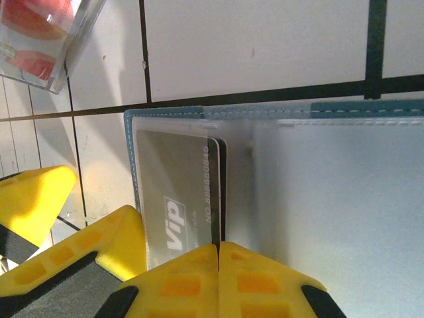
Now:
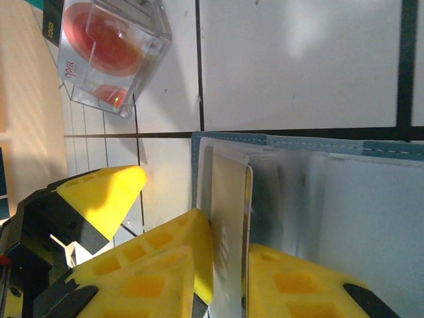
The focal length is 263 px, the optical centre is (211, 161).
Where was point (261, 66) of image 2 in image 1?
[215, 21]
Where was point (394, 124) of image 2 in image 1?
[363, 78]
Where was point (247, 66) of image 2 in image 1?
[199, 22]
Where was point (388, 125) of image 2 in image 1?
[357, 79]
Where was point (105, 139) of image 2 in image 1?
[34, 121]
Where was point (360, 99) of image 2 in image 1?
[327, 52]
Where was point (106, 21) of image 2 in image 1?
out of view
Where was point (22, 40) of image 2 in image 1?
out of view
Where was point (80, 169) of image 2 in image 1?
[6, 163]
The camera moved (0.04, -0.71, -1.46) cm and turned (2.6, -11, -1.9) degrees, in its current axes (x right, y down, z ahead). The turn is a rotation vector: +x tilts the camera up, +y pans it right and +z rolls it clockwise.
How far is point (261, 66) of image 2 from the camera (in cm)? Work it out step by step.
In image 1: (215, 21)
Lens distortion: small
Corrected for the turn = (215, 21) rotated by (-2.6, 11, 1.9) degrees = (270, 34)
Disparity in y = 34 − 66 = -32 px
Pixels from centre = 34 − 161 = -127 px
Depth = (focal length × move down − pixels from centre × move ahead) / disparity = (263 × (-0.71) − (-127) × (-1.46)) / (-32) = (-186.73 − 185.42) / (-32) = -372.15 / (-32) = 11.6 cm
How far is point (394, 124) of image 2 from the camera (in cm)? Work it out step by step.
In image 1: (363, 78)
Lens distortion: small
Corrected for the turn = (363, 78) rotated by (-2.6, 11, 1.9) degrees = (440, 86)
Disparity in x = 440 − 394 = 46 px
Pixels from centre = 440 − 211 = 229 px
Depth = (focal length × move right − pixels from centre × move ahead) / disparity = (263 × 0.04 − 229 × (-1.46)) / 46 = (10.52 − (-334.34)) / 46 = 344.86 / 46 = 7.5 cm
